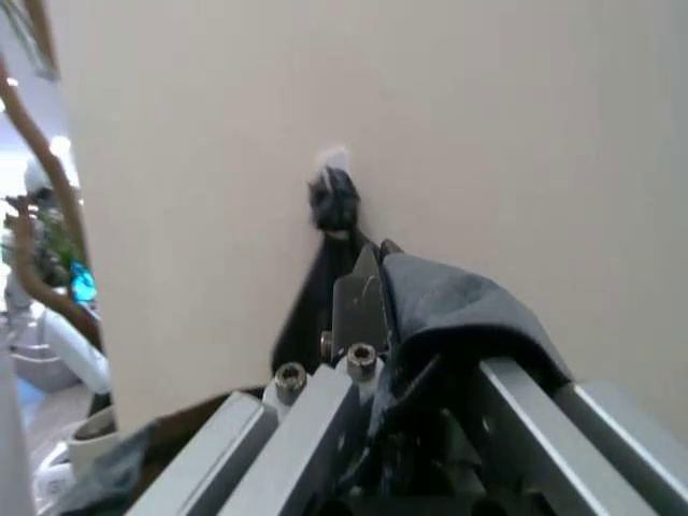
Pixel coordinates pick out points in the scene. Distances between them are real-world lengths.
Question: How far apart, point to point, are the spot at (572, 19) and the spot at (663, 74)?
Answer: Roughly 0.095 m.

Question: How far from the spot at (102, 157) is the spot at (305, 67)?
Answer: Roughly 0.436 m.

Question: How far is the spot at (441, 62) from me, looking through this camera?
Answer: Roughly 0.423 m.

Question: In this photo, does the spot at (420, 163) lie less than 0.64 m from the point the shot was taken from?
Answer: Yes.

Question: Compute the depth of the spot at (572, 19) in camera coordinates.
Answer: Roughly 0.362 m.

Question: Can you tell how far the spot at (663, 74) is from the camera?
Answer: Roughly 0.343 m.

